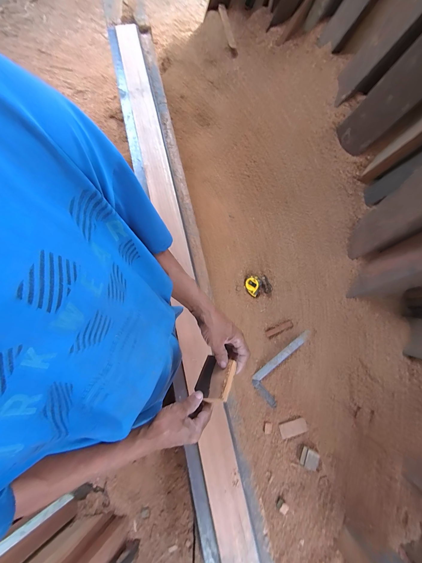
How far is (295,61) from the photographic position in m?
0.972

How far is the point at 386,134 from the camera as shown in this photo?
2.440 feet

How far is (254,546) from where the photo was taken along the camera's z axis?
54.6 centimetres

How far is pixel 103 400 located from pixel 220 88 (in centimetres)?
146.7

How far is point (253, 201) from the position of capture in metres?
1.020

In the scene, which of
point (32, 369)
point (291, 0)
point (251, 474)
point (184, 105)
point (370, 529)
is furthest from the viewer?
point (184, 105)

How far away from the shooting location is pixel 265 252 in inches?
37.71

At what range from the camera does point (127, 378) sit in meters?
0.346

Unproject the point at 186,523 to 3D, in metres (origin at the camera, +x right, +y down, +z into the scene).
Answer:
(-0.109, 1.072, 1.054)

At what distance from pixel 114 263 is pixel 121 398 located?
203mm

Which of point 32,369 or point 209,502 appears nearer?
point 32,369

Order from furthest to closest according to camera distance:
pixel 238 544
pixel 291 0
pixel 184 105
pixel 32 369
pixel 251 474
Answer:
1. pixel 184 105
2. pixel 291 0
3. pixel 251 474
4. pixel 238 544
5. pixel 32 369

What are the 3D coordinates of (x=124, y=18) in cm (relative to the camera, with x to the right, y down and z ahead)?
(-35.7, -107.9, 97.7)

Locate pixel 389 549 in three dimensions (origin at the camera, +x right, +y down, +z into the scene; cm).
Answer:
(51.2, 76.6, 68.1)

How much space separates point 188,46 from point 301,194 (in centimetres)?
106.5

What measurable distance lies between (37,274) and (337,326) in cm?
86.6

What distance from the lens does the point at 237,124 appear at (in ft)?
3.691

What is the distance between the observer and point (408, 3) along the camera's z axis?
705 mm

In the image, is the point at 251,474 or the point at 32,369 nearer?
the point at 32,369

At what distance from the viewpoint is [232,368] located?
18.59 inches

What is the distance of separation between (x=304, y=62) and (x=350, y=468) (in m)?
1.505

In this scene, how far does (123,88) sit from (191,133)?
440 mm
